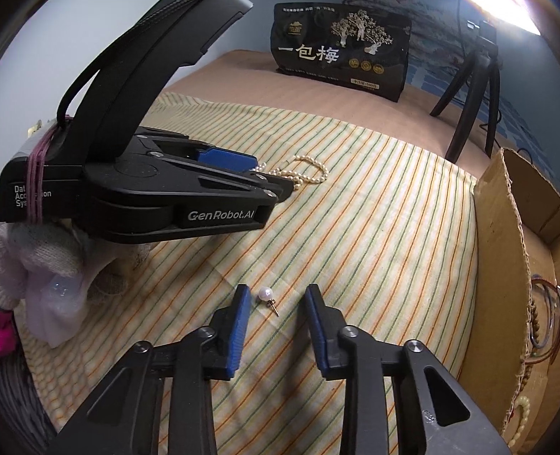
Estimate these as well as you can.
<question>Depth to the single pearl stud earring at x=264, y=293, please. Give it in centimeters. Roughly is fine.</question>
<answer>12</answer>
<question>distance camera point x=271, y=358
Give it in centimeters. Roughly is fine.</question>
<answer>10</answer>
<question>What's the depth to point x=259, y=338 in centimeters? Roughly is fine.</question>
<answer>11</answer>
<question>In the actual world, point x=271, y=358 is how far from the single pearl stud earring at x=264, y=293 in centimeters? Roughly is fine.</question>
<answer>4</answer>
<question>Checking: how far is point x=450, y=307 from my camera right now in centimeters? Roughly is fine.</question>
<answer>11</answer>
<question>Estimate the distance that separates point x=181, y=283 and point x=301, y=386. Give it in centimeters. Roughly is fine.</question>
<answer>10</answer>
